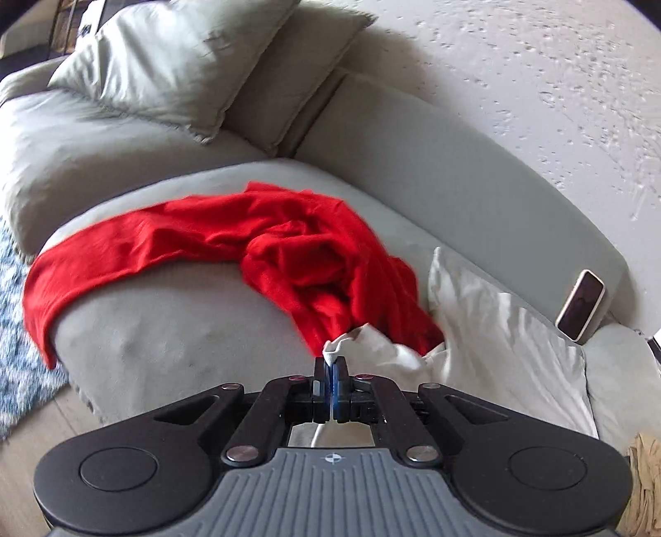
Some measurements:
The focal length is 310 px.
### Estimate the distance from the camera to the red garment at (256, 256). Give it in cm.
About 29.7 cm.

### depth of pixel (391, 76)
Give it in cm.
About 67.8 cm.

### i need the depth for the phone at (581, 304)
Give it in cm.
About 55.0 cm.

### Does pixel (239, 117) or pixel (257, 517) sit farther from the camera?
Pixel (239, 117).

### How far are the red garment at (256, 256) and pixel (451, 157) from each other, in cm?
About 53.4 cm.

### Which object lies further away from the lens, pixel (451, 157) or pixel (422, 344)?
Pixel (451, 157).

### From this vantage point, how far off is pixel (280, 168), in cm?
About 57.4 cm.

